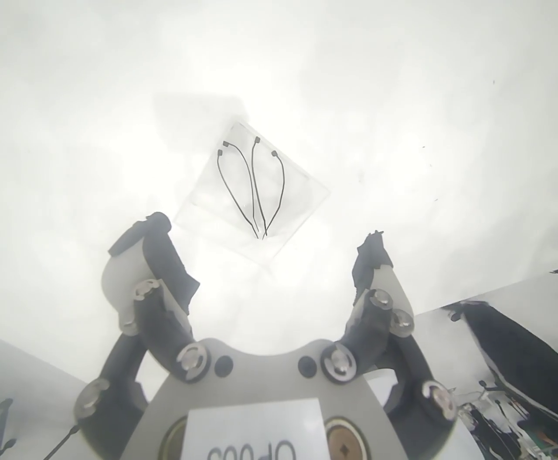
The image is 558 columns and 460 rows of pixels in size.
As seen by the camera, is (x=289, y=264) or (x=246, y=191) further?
(x=289, y=264)

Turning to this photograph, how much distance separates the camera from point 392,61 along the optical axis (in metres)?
0.159

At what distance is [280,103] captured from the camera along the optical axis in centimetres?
16.3

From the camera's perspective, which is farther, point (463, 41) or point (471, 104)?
point (471, 104)

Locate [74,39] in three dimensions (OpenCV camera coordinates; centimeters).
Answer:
(-13.1, -12.8, 13.1)

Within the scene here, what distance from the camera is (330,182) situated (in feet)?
0.665

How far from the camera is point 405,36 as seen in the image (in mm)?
152

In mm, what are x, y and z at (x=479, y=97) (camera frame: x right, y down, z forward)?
(197, -122, 181)

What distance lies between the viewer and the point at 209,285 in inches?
9.83

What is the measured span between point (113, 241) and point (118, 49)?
16.5 cm

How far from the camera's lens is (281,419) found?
0.049m

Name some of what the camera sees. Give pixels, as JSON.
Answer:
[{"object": "clear square sheet", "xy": [301, 191]}]

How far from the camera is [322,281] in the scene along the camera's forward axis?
27.2cm

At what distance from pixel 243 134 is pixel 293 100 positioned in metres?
0.050

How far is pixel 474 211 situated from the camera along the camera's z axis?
0.247 meters

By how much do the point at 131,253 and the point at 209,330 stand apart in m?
0.248

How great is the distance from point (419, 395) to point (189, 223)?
0.202 m

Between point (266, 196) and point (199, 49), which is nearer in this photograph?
point (199, 49)
